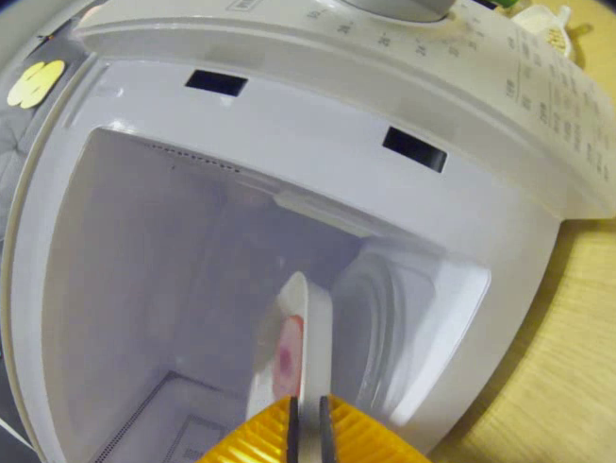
> Any idea how far pixel (242,67) is from pixel (421,180) in cm?
7.9 centimetres.
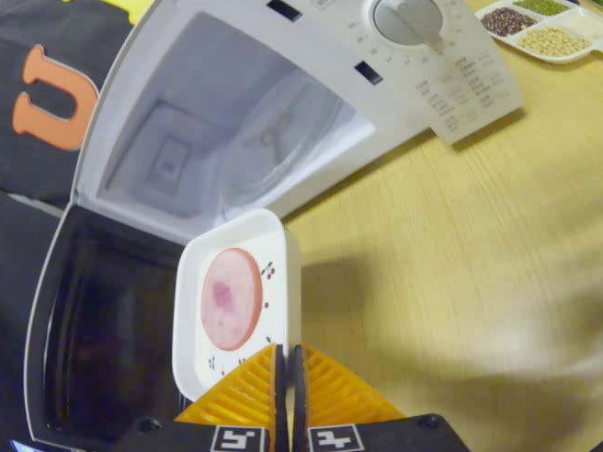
> Any idea how far pixel (357,226) is from pixel (272,112) in cm?
24.4 centimetres.
